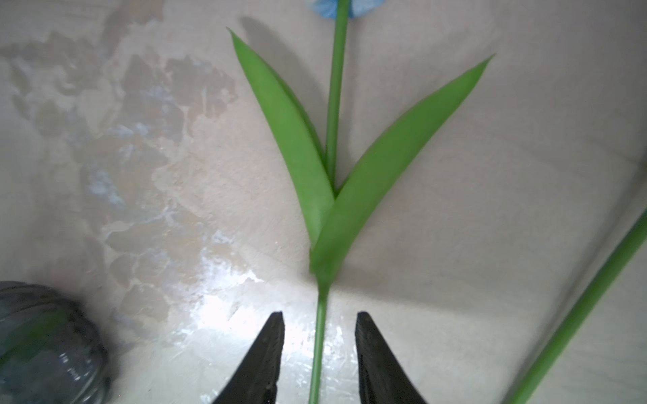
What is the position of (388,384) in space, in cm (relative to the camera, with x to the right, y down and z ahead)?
(1.8, 4.6, 6.1)

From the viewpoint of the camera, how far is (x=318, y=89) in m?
0.106

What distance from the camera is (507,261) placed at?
104 millimetres

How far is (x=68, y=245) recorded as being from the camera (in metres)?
0.130

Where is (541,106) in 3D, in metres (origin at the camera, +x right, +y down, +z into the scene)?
(0.094, -0.037, 0.097)

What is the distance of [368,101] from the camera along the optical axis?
10.4 centimetres

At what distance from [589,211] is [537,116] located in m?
0.045

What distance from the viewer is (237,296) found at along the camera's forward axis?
12.2 cm

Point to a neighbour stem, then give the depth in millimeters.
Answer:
(578, 314), 102 millimeters

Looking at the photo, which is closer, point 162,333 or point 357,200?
point 357,200

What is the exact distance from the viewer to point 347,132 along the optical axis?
10.6 cm

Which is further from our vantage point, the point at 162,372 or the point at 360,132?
the point at 162,372

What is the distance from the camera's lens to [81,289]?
0.434 feet

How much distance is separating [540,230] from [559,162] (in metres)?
0.028

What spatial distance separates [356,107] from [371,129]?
1.2cm

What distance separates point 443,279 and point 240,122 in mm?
121

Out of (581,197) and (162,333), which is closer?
(581,197)

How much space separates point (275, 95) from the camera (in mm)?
99
